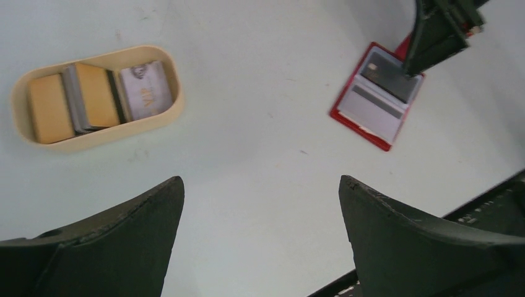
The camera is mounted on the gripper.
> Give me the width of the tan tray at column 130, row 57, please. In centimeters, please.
10.8 centimeters
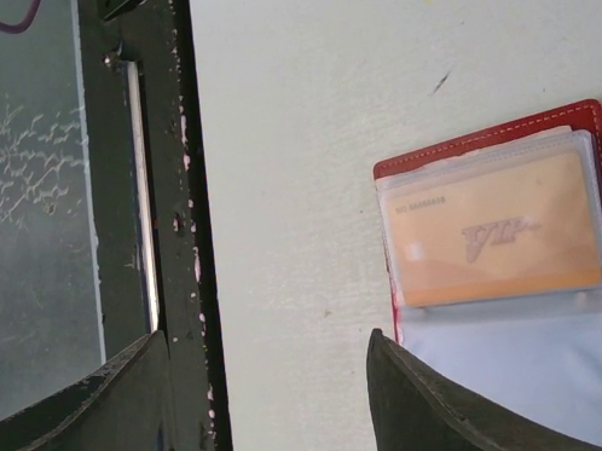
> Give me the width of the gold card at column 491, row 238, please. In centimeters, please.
5.5 centimeters
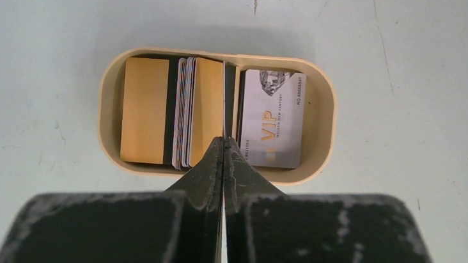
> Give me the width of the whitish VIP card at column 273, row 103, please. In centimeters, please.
5.4 centimeters
